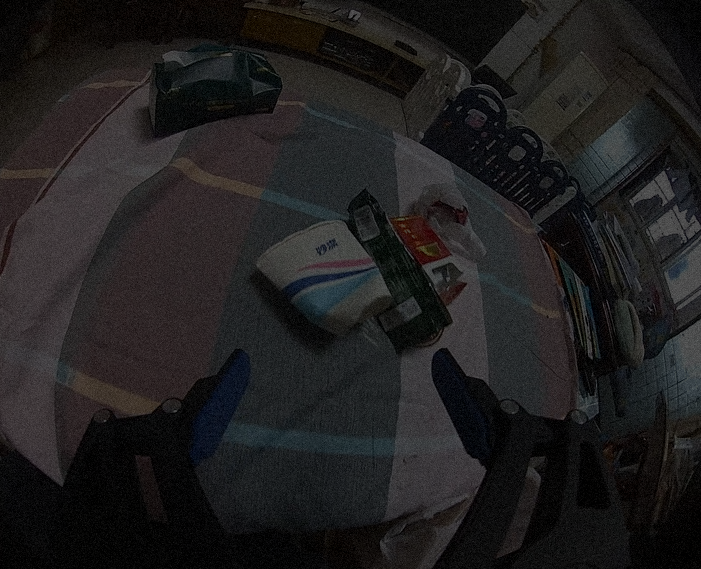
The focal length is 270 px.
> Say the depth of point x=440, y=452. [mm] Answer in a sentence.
Point x=440, y=452 is at a depth of 198 mm.
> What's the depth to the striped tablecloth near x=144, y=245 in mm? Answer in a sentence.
The striped tablecloth near x=144, y=245 lies at roughly 173 mm from the camera.
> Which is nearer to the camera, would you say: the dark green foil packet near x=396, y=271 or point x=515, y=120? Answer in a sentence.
Of the dark green foil packet near x=396, y=271 and point x=515, y=120, the shallower in depth is the dark green foil packet near x=396, y=271.
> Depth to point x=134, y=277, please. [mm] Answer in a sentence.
Relative to the camera, point x=134, y=277 sits at a depth of 160 mm.
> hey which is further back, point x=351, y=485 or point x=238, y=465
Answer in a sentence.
Of point x=351, y=485 and point x=238, y=465, the one farther from the camera is point x=351, y=485.
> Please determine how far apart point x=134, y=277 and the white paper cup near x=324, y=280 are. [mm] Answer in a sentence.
Going straight from point x=134, y=277 to the white paper cup near x=324, y=280 covers 148 mm.
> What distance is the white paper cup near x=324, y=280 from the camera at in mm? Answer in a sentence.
The distance between the lens and the white paper cup near x=324, y=280 is 191 mm.
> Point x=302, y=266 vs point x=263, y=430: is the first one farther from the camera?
yes
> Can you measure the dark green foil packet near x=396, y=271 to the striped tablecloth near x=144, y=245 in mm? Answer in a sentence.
The dark green foil packet near x=396, y=271 and the striped tablecloth near x=144, y=245 sit about 209 mm from each other.
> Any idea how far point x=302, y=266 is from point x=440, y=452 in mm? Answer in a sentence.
Measured point to point, point x=302, y=266 and point x=440, y=452 are 205 mm apart.
